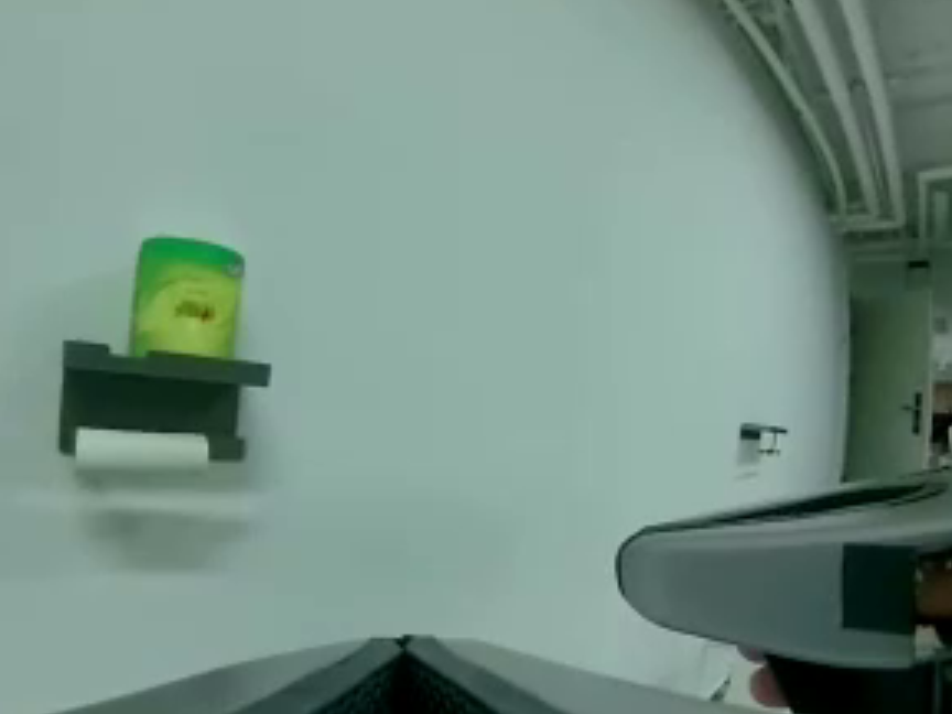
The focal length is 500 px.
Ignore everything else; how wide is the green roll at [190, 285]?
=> ~8.8cm
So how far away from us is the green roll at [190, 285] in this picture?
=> ~38.0cm
